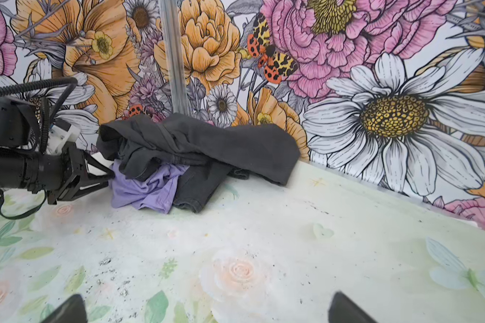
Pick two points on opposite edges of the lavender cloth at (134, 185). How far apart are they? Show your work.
Physical size ≈ 13.4 cm
Endpoints: (109, 183), (175, 189)
Size in the image = √((175 - 109)² + (189 - 183)²) = 66 px
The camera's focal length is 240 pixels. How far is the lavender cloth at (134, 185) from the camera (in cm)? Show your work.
Distance from the camera = focal length · physical size / size in the image = 240 · 13.4 / 66 = 48.7 cm
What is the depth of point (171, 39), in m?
0.796
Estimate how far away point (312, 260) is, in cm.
36.9
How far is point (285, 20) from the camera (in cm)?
53.5
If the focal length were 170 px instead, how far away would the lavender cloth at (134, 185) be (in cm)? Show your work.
Distance from the camera = focal length · physical size / size in the image = 170 · 13.4 / 66 = 34.5 cm
